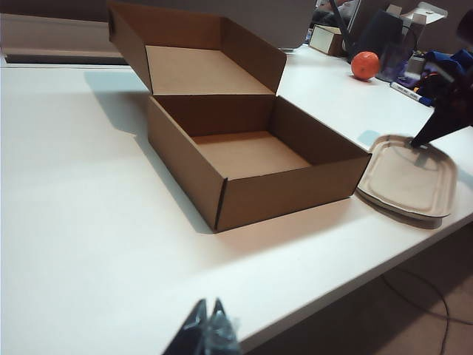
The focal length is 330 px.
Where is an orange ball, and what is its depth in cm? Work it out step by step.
Position in the image: (365, 65)
Opposite edges: (365, 51), (365, 81)
Size in the image = 81 − 51 = 30 px
Actual size ≈ 8.3 cm
Distance = focal length × actual size ÷ size in the image = 330 × 8.3 ÷ 30 = 91.3 cm
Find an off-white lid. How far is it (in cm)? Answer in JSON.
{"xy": [409, 176], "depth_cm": 49.8}
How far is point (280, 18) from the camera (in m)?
0.944
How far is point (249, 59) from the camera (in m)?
0.555
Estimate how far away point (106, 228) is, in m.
0.303
